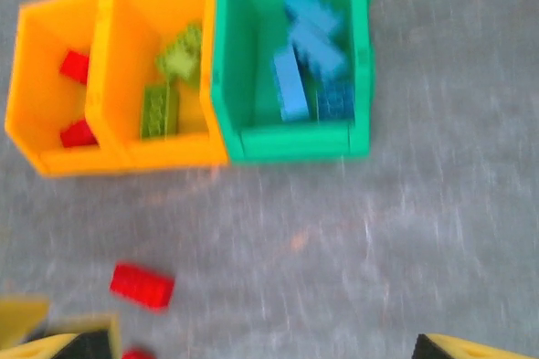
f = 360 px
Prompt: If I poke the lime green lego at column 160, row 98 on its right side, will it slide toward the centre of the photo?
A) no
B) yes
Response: A)

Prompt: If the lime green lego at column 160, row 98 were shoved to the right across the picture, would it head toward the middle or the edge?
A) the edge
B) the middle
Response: B)

